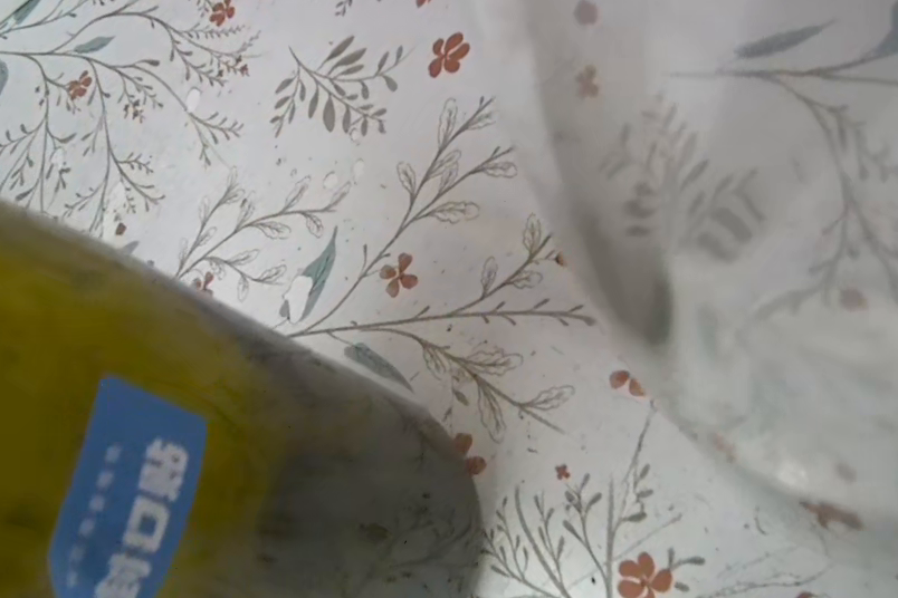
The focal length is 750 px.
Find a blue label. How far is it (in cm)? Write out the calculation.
Position in the image: (134, 478)
Endpoints: (65, 498), (181, 535)
Size in pixels = √((181 − 65)² + (535 − 498)²) = 122 px
True size ≈ 1.7 cm
Depth = focal length × true size ÷ size in pixels = 750 × 1.7 ÷ 122 = 10.5 cm
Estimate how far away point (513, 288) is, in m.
0.232
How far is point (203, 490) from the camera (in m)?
0.111
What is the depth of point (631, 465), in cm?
19.9
